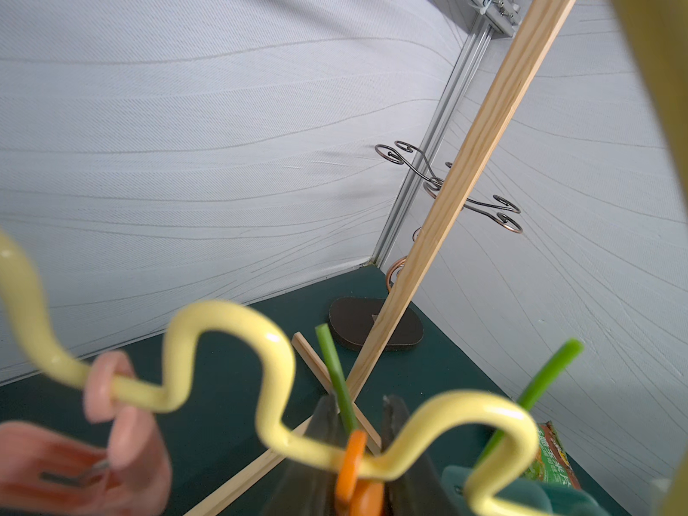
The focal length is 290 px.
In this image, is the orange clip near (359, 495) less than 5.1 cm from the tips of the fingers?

Yep.

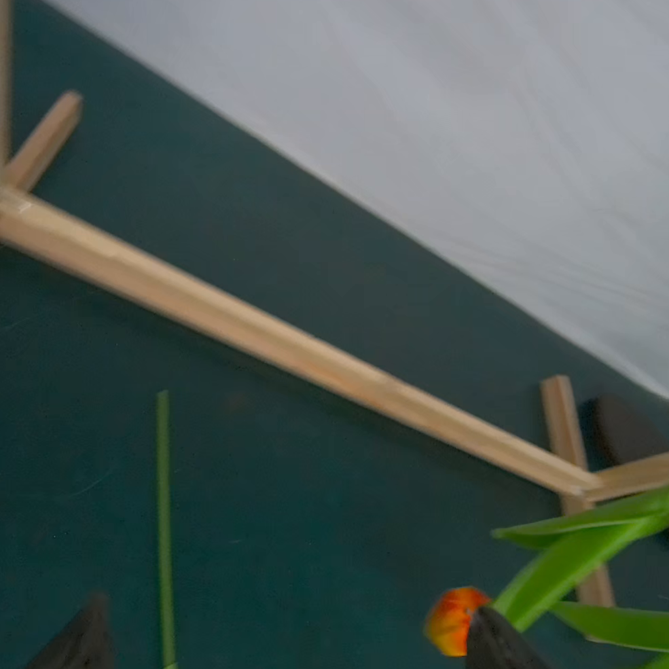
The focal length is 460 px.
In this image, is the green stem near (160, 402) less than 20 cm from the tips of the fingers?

Nope.

